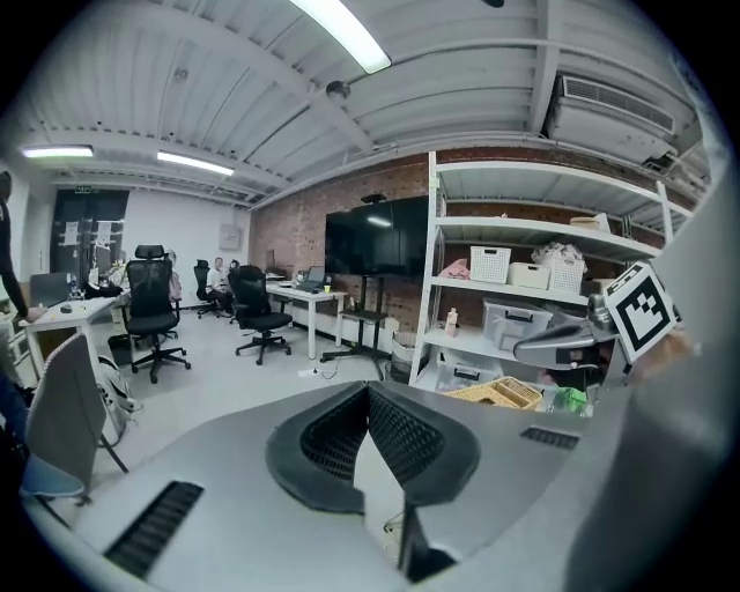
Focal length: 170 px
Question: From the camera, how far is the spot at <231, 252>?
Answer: 3892 millimeters

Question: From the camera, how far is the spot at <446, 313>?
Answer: 1763 millimeters

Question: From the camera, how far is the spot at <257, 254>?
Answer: 3872 millimeters

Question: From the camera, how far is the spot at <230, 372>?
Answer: 1425 millimeters

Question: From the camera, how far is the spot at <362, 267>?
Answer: 1769 millimeters

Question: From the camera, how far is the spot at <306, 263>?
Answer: 2872 millimeters

